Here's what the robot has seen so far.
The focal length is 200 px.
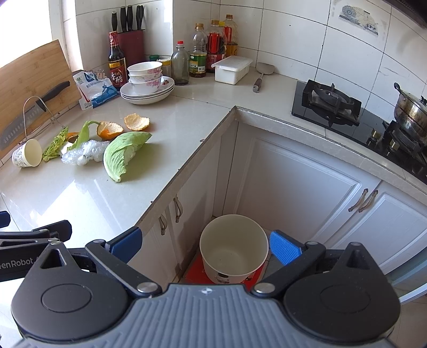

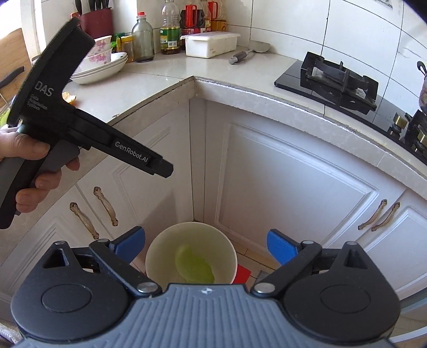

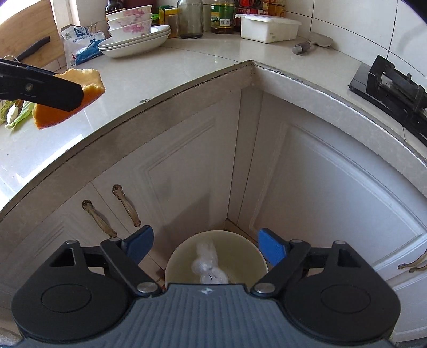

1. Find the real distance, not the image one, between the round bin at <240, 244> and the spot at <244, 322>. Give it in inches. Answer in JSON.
{"estimate_in": 18.6}
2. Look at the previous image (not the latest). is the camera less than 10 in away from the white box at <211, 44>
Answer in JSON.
{"estimate": false}
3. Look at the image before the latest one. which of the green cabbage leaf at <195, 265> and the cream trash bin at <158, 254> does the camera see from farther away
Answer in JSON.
{"estimate": "green cabbage leaf"}
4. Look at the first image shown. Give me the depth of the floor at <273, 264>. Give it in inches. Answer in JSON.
{"estimate_in": 42.2}
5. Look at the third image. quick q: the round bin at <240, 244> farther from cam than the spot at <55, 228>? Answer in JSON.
{"estimate": true}
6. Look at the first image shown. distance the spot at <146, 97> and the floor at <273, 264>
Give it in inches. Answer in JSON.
{"estimate_in": 42.5}
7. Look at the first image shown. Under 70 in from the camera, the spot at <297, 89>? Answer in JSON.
{"estimate": true}
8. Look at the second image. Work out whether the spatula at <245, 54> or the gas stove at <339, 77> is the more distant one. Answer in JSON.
{"estimate": "spatula"}
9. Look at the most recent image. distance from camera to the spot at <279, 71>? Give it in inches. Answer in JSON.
{"estimate_in": 11.3}
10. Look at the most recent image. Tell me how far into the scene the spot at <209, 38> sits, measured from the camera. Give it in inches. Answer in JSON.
{"estimate_in": 17.0}
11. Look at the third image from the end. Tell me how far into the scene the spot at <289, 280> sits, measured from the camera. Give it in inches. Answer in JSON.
{"estimate_in": 2.3}
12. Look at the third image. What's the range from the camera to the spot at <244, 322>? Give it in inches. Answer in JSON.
{"estimate_in": 1.6}
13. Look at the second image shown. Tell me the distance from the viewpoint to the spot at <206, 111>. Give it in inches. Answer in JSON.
{"estimate_in": 20.8}
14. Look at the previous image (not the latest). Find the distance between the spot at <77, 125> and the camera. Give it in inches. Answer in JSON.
{"estimate_in": 4.4}
